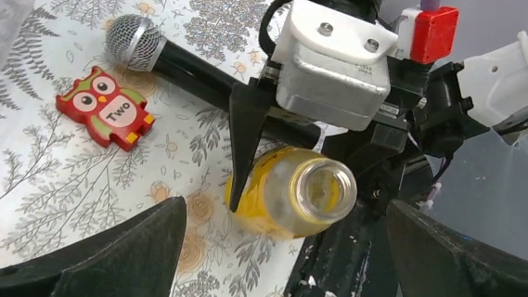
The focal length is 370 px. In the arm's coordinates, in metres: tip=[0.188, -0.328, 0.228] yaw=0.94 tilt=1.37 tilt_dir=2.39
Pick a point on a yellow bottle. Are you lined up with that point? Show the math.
Yellow bottle: pixel (295, 192)
Going straight down, the gripper lands at: (162, 276)
Offset right in the image ≈ 0.010 m
Offset up in the image ≈ 0.012 m
Image right, in the arm's axes = (cos(yaw), sin(yaw)) = (cos(0.94), sin(0.94)) = (0.590, 0.808)
Image up, in the arm's axes = (-sin(yaw), cos(yaw)) = (-0.808, 0.590)
Move = offset right × image right + offset up × image up = 0.010 × (0.590, 0.808) + 0.012 × (-0.808, 0.590) = (-0.004, 0.015) m
New position = tip + move = (0.188, -0.328) + (-0.004, 0.015) = (0.184, -0.313) m
Distance to move = √((-0.004)² + 0.015²) = 0.016 m
Lined up (within 0.02 m)? 0.016 < 0.02, so yes
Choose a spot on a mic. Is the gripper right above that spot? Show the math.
Mic: pixel (139, 38)
Going straight down, the gripper lands at: (162, 276)
Offset right in the image ≈ -0.065 m
Offset up in the image ≈ 0.188 m
Image right, in the arm's axes = (cos(yaw), sin(yaw)) = (cos(0.94), sin(0.94)) = (0.590, 0.808)
Image up, in the arm's axes = (-sin(yaw), cos(yaw)) = (-0.808, 0.590)
Move = offset right × image right + offset up × image up = -0.065 × (0.590, 0.808) + 0.188 × (-0.808, 0.590) = (-0.190, 0.058) m
New position = tip + move = (0.188, -0.328) + (-0.190, 0.058) = (-0.002, -0.270) m
Distance to move = √((-0.190)² + 0.058²) = 0.199 m
Lined up (within 0.02 m)? 0.199 ≥ 0.02, so no
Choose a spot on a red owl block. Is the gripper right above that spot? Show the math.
Red owl block: pixel (102, 109)
Going straight down, the gripper lands at: (162, 276)
Offset right in the image ≈ -0.078 m
Offset up in the image ≈ 0.127 m
Image right, in the arm's axes = (cos(yaw), sin(yaw)) = (cos(0.94), sin(0.94)) = (0.590, 0.808)
Image up, in the arm's axes = (-sin(yaw), cos(yaw)) = (-0.808, 0.590)
Move = offset right × image right + offset up × image up = -0.078 × (0.590, 0.808) + 0.127 × (-0.808, 0.590) = (-0.149, 0.012) m
New position = tip + move = (0.188, -0.328) + (-0.149, 0.012) = (0.039, -0.316) m
Distance to move = √((-0.149)² + 0.012²) = 0.149 m
Lined up (within 0.02 m)? 0.149 ≥ 0.02, so no
